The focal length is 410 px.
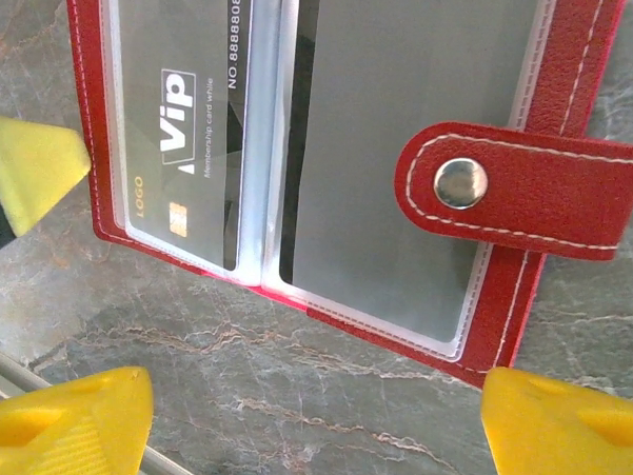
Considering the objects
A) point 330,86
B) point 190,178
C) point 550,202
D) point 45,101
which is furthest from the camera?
point 45,101

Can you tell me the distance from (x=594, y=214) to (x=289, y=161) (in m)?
0.072

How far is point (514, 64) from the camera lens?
0.274 feet

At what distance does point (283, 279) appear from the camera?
12.6 cm

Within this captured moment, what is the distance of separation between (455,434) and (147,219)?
121 millimetres

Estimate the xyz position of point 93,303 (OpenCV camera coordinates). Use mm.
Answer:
(-108, 32, 198)

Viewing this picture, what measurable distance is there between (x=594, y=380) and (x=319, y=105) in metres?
0.093

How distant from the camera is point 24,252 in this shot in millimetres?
221

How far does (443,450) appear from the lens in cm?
12.0

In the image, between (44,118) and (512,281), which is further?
(44,118)

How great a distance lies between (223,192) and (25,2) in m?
0.132

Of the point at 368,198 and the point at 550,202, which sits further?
the point at 368,198

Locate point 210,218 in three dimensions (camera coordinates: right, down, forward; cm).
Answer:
(-3.3, -0.6, 12.7)

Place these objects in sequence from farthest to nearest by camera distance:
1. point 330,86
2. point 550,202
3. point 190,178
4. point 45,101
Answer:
point 45,101, point 190,178, point 330,86, point 550,202

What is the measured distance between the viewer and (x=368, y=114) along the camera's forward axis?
3.96 inches

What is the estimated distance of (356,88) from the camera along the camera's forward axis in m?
0.101

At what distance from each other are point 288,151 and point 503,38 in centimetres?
5.7

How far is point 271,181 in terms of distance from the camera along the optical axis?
0.385ft

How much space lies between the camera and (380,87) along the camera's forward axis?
98 millimetres

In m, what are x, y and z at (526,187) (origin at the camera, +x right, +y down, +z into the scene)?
(0.038, -0.009, 0.073)

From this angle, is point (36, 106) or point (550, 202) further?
point (36, 106)

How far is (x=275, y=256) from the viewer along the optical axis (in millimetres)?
123

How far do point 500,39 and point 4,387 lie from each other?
334 mm
